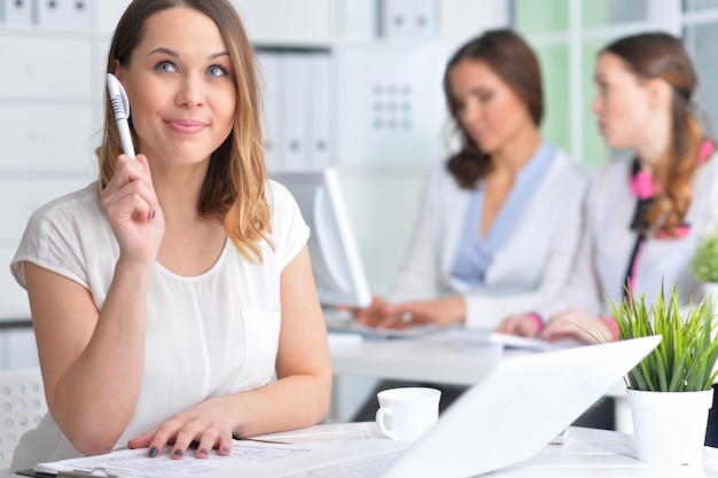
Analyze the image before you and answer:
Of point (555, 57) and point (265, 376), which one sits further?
point (555, 57)

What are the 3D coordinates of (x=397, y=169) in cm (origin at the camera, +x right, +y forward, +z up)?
(14, 397, 25)

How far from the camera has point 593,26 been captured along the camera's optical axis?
3.92 m

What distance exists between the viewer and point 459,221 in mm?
3207

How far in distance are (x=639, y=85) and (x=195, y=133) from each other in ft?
5.47

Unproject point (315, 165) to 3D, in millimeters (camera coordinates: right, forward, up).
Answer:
(-144, 3740, 246)

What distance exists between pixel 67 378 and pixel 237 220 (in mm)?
362

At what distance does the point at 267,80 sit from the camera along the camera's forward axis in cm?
351

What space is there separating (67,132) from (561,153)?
1.49 metres

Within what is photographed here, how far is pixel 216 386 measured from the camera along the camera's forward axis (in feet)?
5.40

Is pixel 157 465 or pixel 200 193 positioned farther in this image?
pixel 200 193

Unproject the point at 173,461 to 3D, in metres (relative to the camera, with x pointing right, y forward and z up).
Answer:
(-0.22, 1.30, -0.26)

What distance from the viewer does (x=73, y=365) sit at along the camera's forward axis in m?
1.47

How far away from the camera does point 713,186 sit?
2.73 metres

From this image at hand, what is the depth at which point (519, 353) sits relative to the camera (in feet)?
7.75

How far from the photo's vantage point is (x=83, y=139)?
136 inches

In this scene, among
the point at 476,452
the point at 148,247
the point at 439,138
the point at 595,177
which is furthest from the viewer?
the point at 439,138

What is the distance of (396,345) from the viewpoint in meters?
2.52

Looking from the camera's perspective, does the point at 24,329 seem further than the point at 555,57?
No

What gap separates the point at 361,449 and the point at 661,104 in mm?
1895

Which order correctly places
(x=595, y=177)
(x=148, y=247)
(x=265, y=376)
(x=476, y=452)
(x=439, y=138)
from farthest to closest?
(x=439, y=138), (x=595, y=177), (x=265, y=376), (x=148, y=247), (x=476, y=452)

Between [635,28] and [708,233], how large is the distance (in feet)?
5.15

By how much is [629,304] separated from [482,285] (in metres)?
1.76
